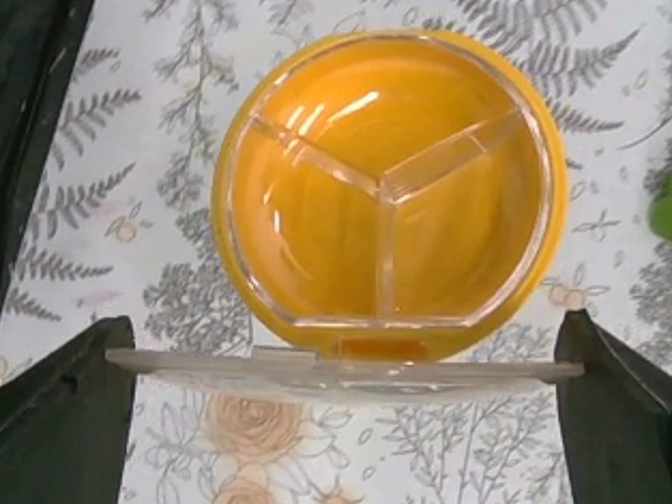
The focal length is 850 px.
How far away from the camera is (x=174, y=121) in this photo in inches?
13.72

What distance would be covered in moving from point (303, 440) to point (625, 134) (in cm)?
19.5

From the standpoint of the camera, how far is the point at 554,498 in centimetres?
36.5

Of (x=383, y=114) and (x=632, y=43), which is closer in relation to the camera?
(x=383, y=114)

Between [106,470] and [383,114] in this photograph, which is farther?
[383,114]

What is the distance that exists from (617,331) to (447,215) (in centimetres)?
22.2

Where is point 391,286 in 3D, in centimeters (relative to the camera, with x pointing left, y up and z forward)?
(-1.2, -0.7, 17.6)

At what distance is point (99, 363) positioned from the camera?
0.122m

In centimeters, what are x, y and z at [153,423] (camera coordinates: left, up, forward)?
(7.4, -6.9, 34.5)

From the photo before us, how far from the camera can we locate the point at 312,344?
0.551 feet

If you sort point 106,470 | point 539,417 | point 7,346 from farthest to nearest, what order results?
point 539,417
point 7,346
point 106,470

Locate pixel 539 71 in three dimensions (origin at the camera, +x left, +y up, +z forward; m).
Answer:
(-0.090, 0.080, 0.368)

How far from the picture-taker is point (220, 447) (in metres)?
0.348

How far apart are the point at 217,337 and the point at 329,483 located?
0.076 metres

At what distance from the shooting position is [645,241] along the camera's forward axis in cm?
37.3

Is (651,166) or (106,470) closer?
(106,470)

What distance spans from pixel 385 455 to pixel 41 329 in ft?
0.490

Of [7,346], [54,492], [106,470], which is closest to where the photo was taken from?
[54,492]

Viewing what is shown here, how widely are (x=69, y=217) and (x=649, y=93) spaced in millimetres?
257

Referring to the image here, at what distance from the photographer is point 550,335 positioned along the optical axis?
0.366 metres

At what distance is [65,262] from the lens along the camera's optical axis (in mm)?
342

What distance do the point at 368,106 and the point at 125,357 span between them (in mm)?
81

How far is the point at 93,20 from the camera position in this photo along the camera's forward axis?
345 millimetres
